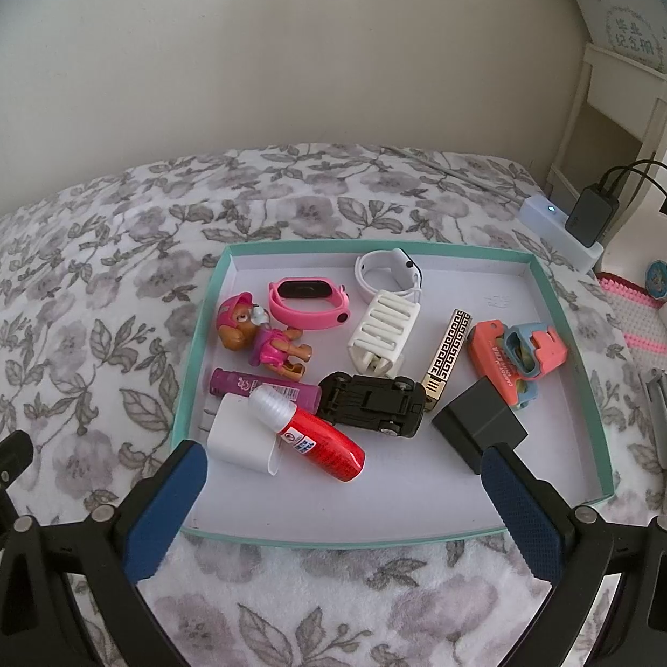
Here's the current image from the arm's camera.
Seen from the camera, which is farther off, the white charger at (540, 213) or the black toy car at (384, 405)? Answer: The white charger is the more distant one.
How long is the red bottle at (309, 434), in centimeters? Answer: I'd put the red bottle at (309, 434) at 7.6 centimeters.
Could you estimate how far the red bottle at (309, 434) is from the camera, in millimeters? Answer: 175 millimeters from the camera.
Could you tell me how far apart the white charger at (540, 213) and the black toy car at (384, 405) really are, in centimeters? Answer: I'd say 32.1 centimeters.
